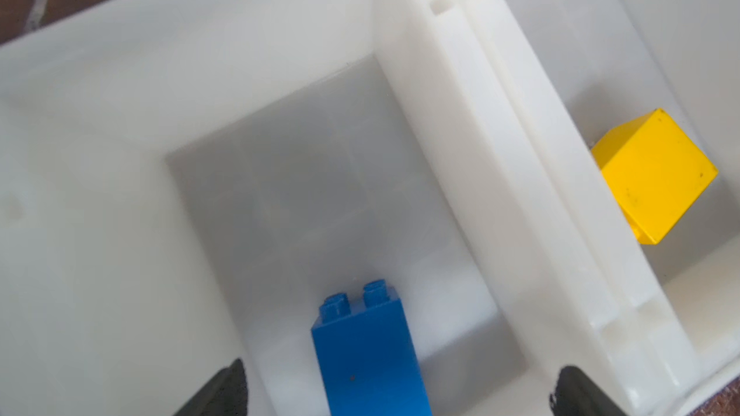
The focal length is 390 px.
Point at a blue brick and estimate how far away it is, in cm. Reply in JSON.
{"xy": [367, 380], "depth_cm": 12.9}
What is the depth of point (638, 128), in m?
0.151
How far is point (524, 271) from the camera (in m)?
0.117
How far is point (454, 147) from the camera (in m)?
0.127
